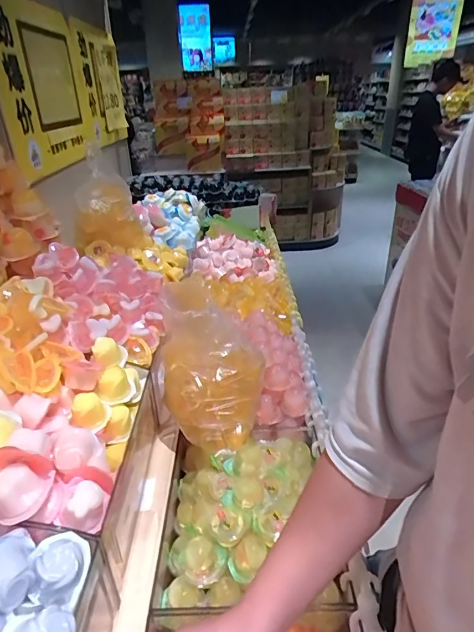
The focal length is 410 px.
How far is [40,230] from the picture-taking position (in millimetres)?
864

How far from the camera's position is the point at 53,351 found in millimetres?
598

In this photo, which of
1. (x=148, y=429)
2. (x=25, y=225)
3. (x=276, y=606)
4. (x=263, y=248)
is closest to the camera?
(x=276, y=606)

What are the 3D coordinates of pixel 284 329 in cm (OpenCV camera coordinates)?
(12.2, 3.4, 105.0)

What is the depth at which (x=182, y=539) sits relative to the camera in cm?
60.0

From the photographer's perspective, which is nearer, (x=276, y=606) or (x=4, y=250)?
(x=276, y=606)

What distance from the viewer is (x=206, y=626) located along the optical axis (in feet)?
1.359

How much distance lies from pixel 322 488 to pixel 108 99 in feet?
5.750

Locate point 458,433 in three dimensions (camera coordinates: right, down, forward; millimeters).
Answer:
(153, 81, 287)

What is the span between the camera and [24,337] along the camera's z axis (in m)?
0.589

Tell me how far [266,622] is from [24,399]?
1.217ft

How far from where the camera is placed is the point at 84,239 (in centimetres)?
108.9

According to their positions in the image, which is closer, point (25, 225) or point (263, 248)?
point (25, 225)

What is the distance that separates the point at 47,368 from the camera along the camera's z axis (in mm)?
560

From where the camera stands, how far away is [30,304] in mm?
613

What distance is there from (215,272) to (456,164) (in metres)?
1.087

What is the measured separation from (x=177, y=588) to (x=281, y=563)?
0.212 m

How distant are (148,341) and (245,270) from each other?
658mm

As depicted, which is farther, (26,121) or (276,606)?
(26,121)

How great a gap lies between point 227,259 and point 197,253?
105mm

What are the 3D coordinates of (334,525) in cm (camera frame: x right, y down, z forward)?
(9.4, 20.2, 39.8)

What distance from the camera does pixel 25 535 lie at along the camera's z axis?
40.0cm

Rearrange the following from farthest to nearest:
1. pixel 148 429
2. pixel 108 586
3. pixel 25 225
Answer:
pixel 25 225 → pixel 148 429 → pixel 108 586
